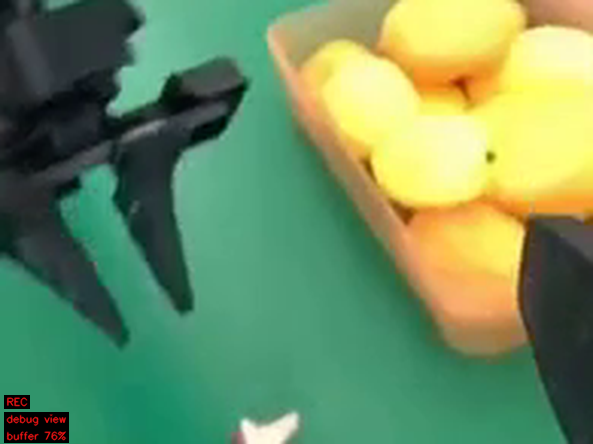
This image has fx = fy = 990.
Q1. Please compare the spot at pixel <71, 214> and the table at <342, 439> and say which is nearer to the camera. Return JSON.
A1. {"result": "table at <342, 439>"}

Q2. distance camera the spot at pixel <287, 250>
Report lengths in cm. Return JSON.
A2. {"result_cm": 61.0}

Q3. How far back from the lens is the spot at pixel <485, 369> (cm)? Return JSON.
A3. {"result_cm": 54.2}

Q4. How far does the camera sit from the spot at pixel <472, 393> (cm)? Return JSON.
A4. {"result_cm": 53.2}

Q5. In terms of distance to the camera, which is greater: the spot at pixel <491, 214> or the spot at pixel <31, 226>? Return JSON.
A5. {"result": "spot at pixel <491, 214>"}

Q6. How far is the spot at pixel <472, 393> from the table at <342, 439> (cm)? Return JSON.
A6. {"result_cm": 6.9}

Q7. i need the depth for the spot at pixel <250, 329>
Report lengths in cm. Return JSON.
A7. {"result_cm": 57.4}

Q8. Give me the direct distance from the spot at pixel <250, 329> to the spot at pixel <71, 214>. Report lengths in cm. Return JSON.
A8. {"result_cm": 16.0}

